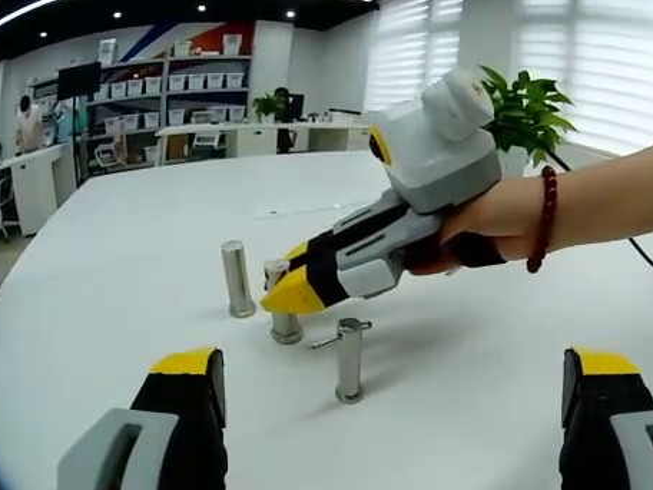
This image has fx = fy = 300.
### Need depth of the point at [357, 26] from the camera. (Unit: centimeters)
402.6

### So how far away from us is the back pin at [236, 280] in this picture? (Unit: centimeters)
24.4

### Estimate the distance between the camera and the potted plant at [526, 115]. (Unit: centimeters)
63.2

